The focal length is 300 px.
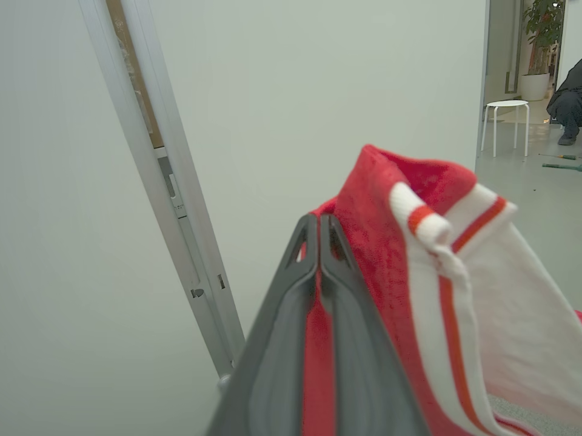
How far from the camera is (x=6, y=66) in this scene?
384 millimetres

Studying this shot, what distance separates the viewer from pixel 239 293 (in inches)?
26.07

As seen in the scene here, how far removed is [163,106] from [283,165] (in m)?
0.248

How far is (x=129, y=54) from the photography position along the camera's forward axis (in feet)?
1.479

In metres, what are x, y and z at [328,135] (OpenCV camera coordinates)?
(0.086, -0.190, 0.668)

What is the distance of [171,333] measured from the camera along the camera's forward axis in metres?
0.619

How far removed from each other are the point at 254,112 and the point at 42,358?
1.841 ft

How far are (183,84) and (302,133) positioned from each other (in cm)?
25.0

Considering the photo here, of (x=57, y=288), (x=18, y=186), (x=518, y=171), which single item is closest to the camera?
(x=18, y=186)

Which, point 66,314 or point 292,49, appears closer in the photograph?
point 66,314

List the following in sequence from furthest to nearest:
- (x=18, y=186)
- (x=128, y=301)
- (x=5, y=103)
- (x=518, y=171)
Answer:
(x=518, y=171) > (x=128, y=301) > (x=18, y=186) > (x=5, y=103)

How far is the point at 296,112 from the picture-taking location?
24.06 inches

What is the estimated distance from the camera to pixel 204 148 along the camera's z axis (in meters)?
0.537

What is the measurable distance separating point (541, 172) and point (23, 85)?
3.040 m

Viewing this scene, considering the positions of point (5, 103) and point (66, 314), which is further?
point (66, 314)

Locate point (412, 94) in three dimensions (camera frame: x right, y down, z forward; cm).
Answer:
(33.1, -33.8, 77.5)

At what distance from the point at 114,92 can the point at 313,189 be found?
1.360 ft

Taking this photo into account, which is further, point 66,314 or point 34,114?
point 66,314

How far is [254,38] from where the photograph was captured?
52.7cm

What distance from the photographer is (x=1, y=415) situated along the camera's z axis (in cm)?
49.5

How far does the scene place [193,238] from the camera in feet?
1.923

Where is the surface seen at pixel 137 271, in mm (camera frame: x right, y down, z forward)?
(-274, 96, 549)

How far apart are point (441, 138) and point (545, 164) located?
7.535 feet
